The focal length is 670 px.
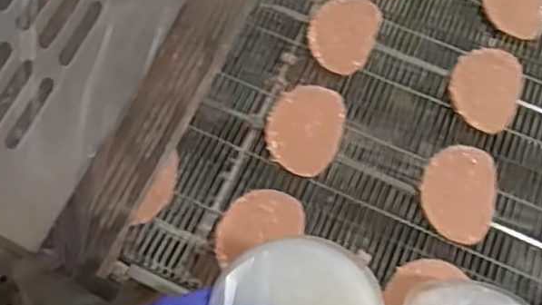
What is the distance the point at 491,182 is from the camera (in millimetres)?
638

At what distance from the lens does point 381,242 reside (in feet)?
2.06

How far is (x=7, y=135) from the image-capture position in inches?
15.36

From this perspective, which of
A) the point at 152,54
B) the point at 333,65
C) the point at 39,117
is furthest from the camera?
the point at 333,65

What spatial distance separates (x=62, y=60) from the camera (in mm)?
412

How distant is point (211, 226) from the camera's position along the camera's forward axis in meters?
0.63

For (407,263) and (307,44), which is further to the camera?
(307,44)

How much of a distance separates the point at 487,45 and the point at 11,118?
19.99 inches

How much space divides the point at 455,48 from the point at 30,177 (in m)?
0.49

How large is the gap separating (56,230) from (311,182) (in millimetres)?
274

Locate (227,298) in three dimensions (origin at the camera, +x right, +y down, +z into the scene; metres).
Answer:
(-0.028, 0.091, 0.436)

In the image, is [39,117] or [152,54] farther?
[152,54]

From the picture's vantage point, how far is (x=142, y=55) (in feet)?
1.51

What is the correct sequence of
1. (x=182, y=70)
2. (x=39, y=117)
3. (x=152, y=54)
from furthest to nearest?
(x=182, y=70) → (x=152, y=54) → (x=39, y=117)

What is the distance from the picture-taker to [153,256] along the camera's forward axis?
24.21 inches

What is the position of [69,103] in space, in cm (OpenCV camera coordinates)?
(-12.7, -3.1, 42.0)

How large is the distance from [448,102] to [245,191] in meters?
0.22

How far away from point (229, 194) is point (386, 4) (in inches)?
10.74

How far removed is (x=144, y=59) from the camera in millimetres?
461

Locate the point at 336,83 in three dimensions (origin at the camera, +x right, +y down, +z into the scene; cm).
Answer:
(7.3, -7.8, 75.6)

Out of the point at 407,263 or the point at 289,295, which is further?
the point at 407,263

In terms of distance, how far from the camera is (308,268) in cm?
41.7

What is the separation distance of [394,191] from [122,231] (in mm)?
254
